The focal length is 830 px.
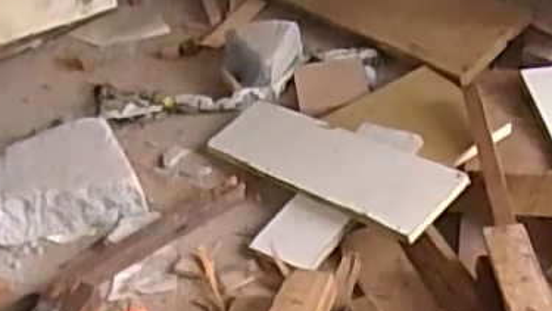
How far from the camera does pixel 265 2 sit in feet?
5.248

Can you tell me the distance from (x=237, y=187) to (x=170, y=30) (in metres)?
0.520

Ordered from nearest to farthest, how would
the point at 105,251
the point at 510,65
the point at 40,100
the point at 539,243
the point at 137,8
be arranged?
the point at 539,243 → the point at 105,251 → the point at 510,65 → the point at 40,100 → the point at 137,8

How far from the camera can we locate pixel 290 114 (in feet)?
4.106

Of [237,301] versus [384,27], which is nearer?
[237,301]

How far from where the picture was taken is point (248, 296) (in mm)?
1022

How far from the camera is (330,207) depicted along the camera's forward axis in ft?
3.530

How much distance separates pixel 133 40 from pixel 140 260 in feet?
1.875

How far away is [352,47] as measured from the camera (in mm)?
1413

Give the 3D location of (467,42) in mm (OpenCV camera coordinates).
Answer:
(312, -185, 1339)

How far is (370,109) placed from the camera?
1.249 m

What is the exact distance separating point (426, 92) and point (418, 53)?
0.136 meters

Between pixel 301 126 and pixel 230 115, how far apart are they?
0.457 feet

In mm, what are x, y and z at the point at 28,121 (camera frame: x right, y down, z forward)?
(-408, -55, 1434)

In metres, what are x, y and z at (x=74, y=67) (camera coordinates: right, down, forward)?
(-0.353, -0.155, 1.519)

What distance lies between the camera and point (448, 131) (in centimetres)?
114.8

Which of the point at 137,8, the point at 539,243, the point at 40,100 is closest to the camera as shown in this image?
the point at 539,243

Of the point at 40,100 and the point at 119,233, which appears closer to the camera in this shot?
the point at 119,233

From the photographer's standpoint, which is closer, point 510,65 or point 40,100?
point 510,65

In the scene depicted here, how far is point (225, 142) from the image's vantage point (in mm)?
1272

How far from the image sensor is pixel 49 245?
1176mm

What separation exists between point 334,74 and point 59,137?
1.447 feet

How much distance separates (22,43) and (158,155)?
17.63 inches
